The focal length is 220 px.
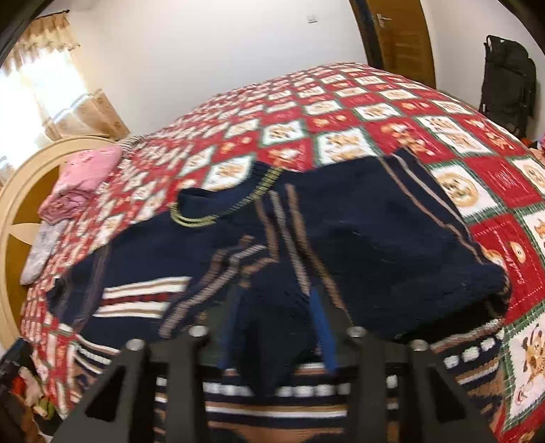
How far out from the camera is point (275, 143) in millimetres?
342

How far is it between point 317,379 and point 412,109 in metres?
0.434

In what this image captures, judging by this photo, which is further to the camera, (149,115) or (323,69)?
(149,115)

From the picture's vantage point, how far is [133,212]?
38.5 cm

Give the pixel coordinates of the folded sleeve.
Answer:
[273,273]

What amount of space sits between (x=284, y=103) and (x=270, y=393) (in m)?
0.595

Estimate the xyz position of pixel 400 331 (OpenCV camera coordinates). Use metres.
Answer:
(0.078, 0.065, 0.102)

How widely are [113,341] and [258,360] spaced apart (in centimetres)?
17.0

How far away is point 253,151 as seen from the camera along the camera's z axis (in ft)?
1.150

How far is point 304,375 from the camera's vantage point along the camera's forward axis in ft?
0.331

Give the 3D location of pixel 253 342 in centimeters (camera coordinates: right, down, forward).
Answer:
(-1.2, 7.8, 12.3)

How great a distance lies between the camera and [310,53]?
1609 mm

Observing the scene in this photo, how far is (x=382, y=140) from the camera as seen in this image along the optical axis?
9.89 inches

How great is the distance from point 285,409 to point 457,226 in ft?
0.613

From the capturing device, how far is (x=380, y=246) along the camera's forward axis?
0.147 metres

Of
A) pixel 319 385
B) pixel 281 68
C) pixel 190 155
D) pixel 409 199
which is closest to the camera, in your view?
pixel 319 385

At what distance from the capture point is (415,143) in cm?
22.4
